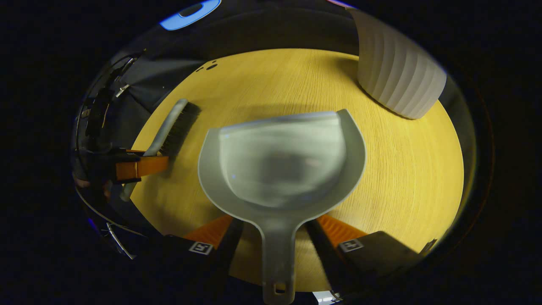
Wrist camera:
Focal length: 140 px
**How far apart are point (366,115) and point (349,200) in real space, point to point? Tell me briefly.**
The distance from point (366,115) to point (349,200) is 14.1 centimetres.

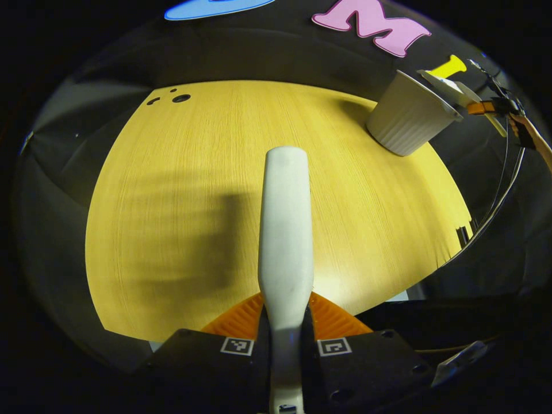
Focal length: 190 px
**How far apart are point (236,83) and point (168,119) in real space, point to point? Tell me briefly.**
The distance from point (236,83) to point (168,119) is 28.4 centimetres.

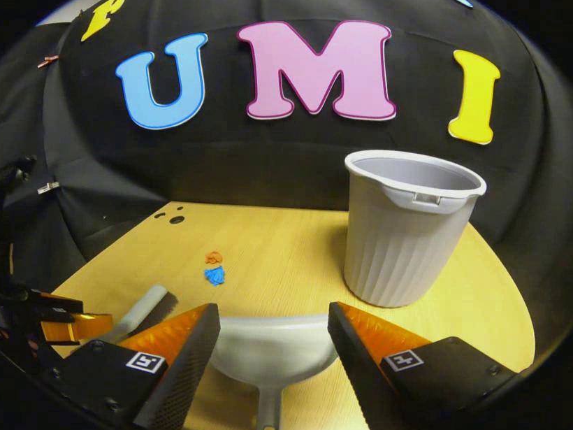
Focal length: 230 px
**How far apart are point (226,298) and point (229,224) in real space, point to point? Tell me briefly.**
The distance from point (226,298) to point (229,224) is 27.4 centimetres.

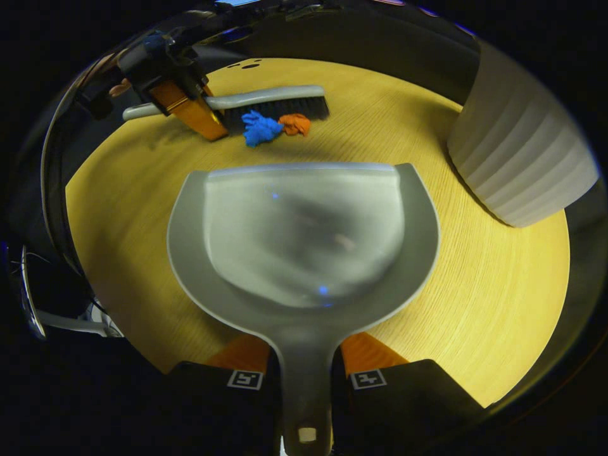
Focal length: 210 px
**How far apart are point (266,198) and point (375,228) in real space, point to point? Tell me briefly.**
The distance from point (266,198) to point (375,228) is 9.4 centimetres.

